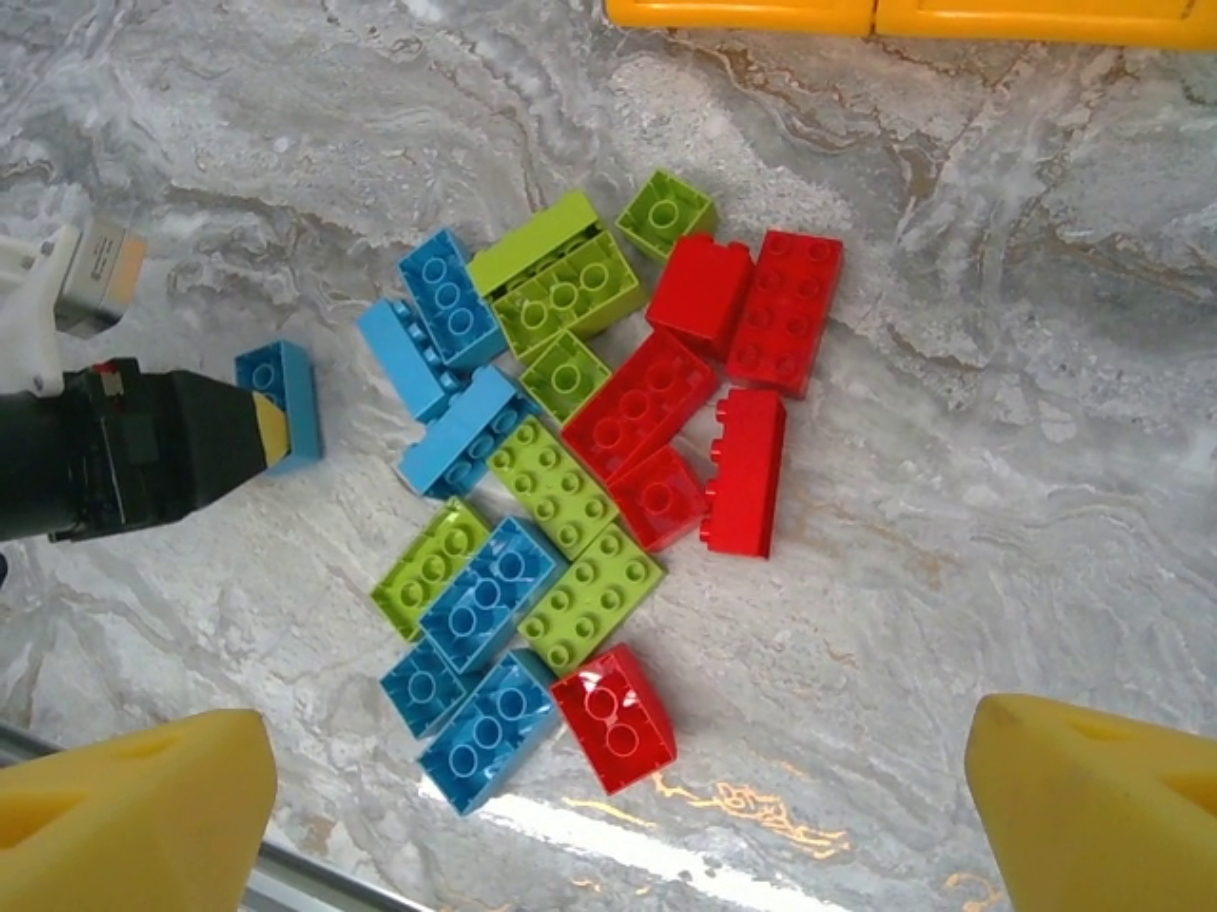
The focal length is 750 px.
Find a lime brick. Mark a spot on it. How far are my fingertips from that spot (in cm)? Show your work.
Where the fingertips would meet: at (619, 737), depth: about 9.3 cm
Lime brick: at (567, 371), depth: about 32.7 cm
Forward = object depth - fingertip depth = 32.7 - 9.3 = 23.4 cm
Right of the fingertips: about -2.0 cm
Down from the fingertips: about -7.3 cm
Total distance = sqrt(forward^2 + right^2 + down^2) = sqrt(23.4^2 + (-2.0)^2 + (-7.3)^2) = 24.6 cm
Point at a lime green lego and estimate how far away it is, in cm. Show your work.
Pixel: (615, 574)
Opposite edges: (540, 653), (639, 548)
Span in the image = sqrt((639 - 540)^2 + (653 - 548)^2) = 144 px
True span: about 6.2 cm
Distance = focal length * true span / span in the image = 750 * 6.2 / 144 = 32.3 cm
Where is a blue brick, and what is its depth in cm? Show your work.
Pixel: (508, 713)
Opposite edges: (441, 789), (548, 670)
Span in the image = sqrt((548 - 441)^2 + (789 - 670)^2) = 160 px
True span: about 6.7 cm
Distance = focal length * true span / span in the image = 750 * 6.7 / 160 = 31.4 cm
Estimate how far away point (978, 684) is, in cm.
26.9
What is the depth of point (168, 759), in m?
0.076
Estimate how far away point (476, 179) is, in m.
0.385
